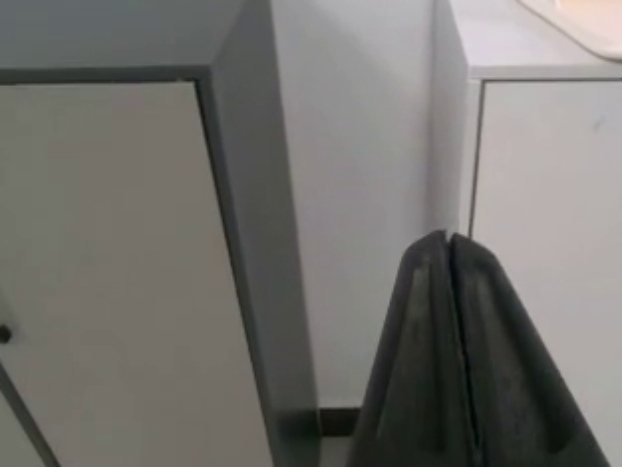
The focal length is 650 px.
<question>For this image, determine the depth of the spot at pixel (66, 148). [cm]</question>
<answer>The spot at pixel (66, 148) is at a depth of 48.6 centimetres.</answer>
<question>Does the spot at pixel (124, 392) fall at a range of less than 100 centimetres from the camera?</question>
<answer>yes</answer>
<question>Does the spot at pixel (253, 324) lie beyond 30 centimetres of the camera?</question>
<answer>yes</answer>
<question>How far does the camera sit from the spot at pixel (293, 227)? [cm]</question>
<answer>From the viewpoint of this photo, the spot at pixel (293, 227) is 81.9 centimetres away.</answer>
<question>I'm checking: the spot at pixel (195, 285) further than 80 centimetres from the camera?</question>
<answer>no</answer>
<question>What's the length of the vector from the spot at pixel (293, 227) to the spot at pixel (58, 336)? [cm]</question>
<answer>The actual distance between the spot at pixel (293, 227) and the spot at pixel (58, 336) is close to 31.1 centimetres.</answer>
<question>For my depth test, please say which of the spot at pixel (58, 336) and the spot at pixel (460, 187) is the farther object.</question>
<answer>Of the spot at pixel (58, 336) and the spot at pixel (460, 187), the one with the larger depth is the spot at pixel (58, 336).</answer>
